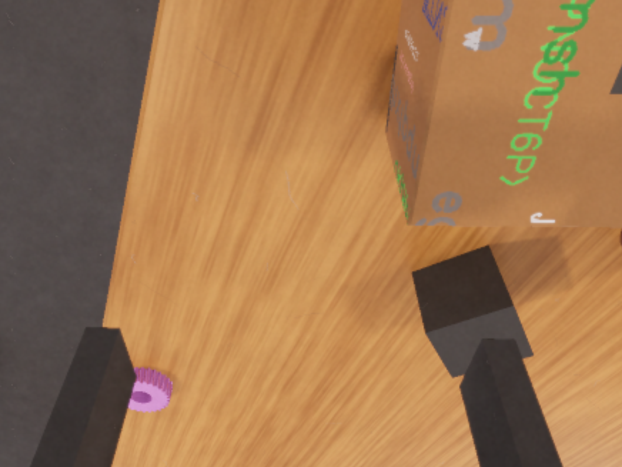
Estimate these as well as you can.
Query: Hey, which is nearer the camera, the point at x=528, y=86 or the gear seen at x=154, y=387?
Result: the point at x=528, y=86
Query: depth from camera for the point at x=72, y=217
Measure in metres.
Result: ~1.215 m
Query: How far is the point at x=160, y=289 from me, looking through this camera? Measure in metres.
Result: ~0.238 m
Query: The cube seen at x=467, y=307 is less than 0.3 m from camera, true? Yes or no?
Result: yes
